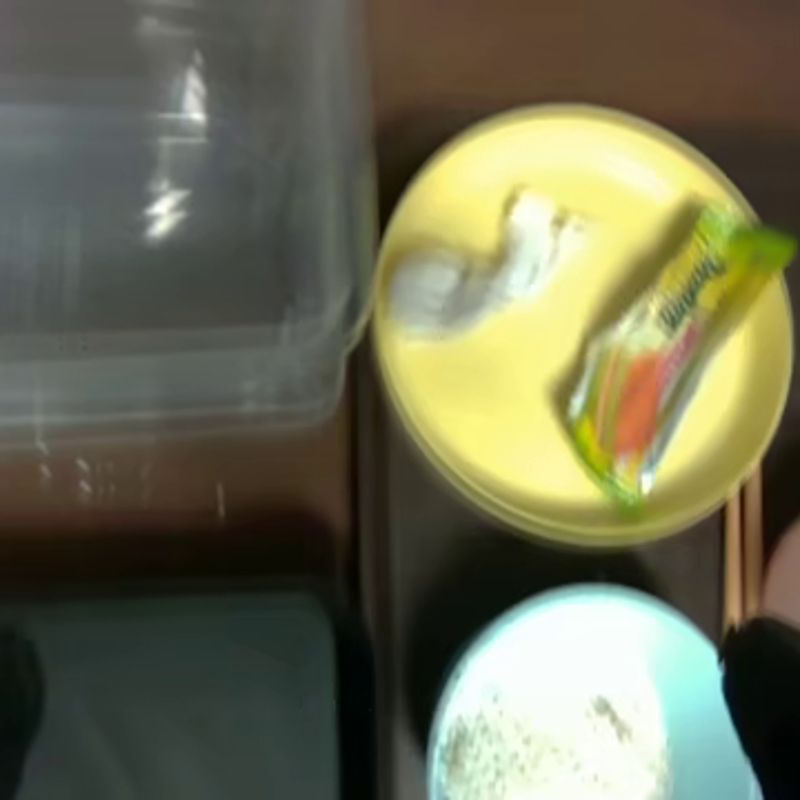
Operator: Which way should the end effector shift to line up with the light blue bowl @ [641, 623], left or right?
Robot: The answer is right.
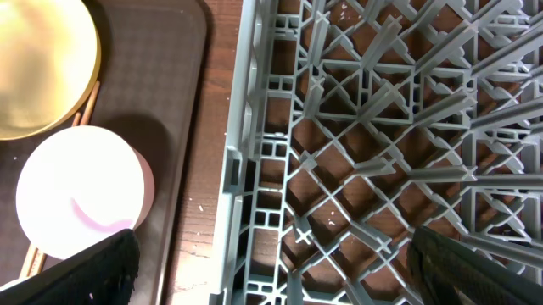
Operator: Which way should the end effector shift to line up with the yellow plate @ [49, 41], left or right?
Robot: The answer is left.
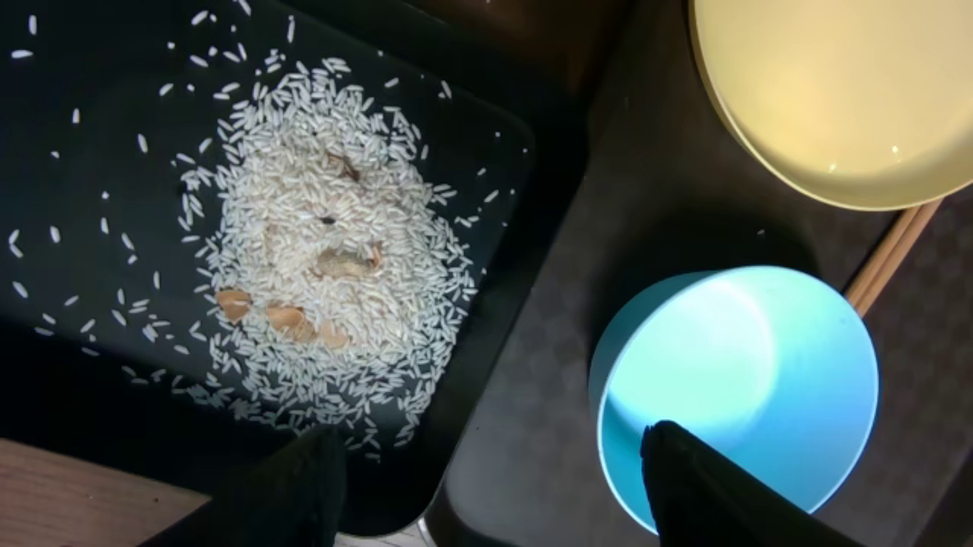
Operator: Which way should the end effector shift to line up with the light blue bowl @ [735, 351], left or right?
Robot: The answer is right.
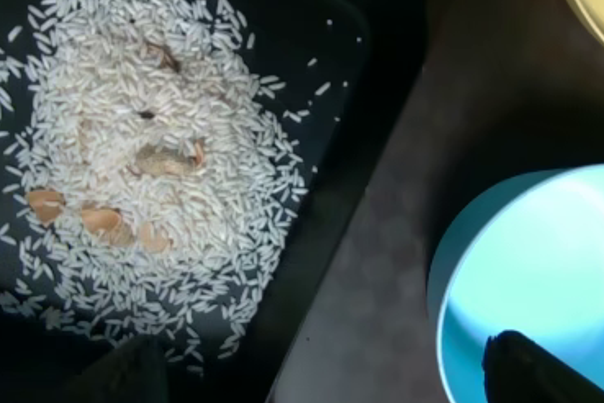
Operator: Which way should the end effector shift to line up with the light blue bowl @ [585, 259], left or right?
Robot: The answer is right.
